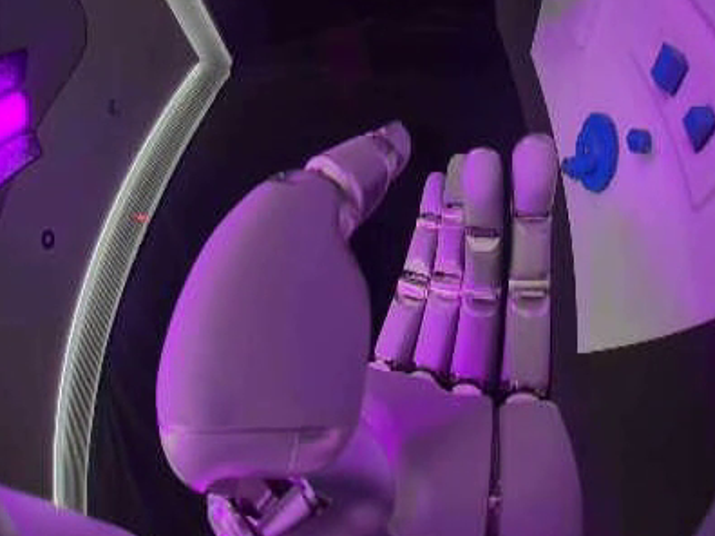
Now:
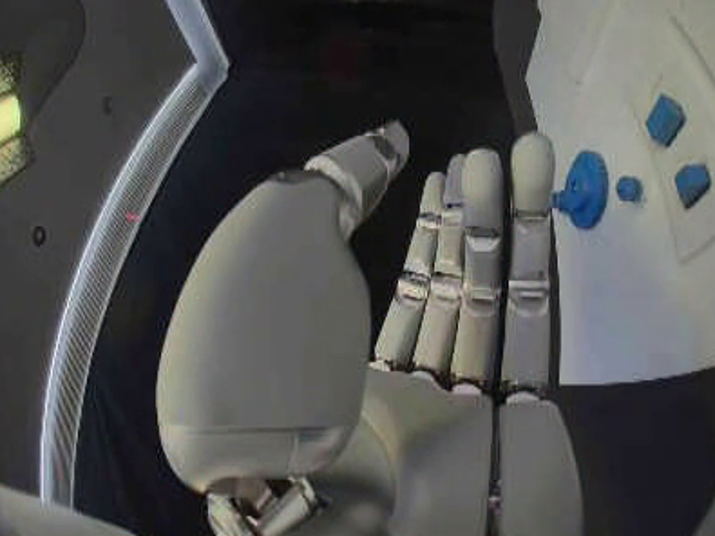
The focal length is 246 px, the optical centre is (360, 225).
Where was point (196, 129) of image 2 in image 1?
[201, 127]
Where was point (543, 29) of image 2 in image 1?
[546, 1]
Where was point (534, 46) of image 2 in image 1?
[537, 19]
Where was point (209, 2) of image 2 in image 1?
[209, 1]
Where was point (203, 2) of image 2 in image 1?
[204, 1]
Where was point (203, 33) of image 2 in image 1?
[205, 31]
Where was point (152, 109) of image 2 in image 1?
[157, 109]
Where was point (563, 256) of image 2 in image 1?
[576, 221]
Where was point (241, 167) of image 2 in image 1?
[247, 161]
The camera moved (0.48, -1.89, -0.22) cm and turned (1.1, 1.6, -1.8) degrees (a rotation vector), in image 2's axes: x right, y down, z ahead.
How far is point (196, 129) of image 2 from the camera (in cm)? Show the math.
In image 1: (201, 127)
Lens distortion: too large to triangulate
Depth: about 136.3 cm
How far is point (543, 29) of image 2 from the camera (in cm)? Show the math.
In image 1: (546, 1)
Lens distortion: too large to triangulate
Depth: about 24.1 cm
